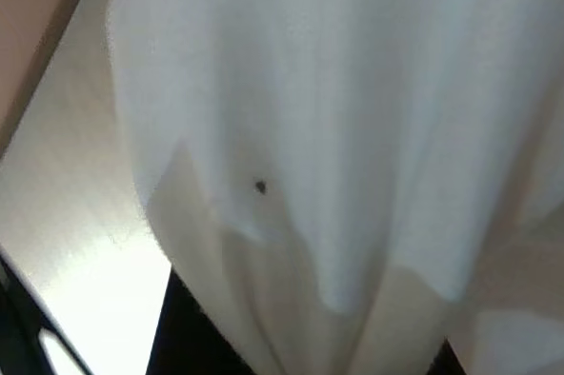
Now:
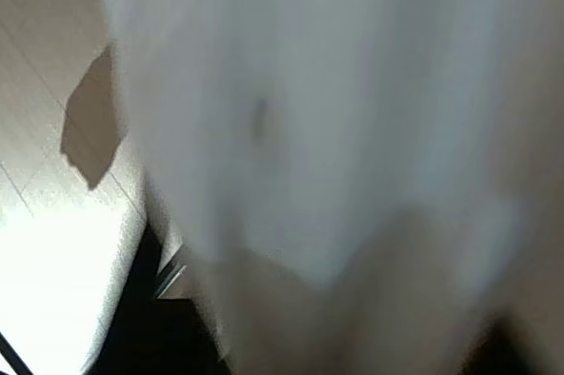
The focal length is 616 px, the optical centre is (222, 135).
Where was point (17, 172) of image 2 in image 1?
[117, 231]
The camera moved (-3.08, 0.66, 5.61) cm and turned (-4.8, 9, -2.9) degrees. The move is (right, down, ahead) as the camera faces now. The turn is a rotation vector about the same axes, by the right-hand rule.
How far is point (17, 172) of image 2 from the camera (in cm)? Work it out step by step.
Same point in image 1: (117, 231)
Lens distortion: small
Without the rotation = (117, 231) rotated by (4.8, -9, 2.9) degrees = (12, 173)
Disparity in x = 12 - 17 = -5 px, too small to triangulate
Depth by eye ≈ 132.0 cm
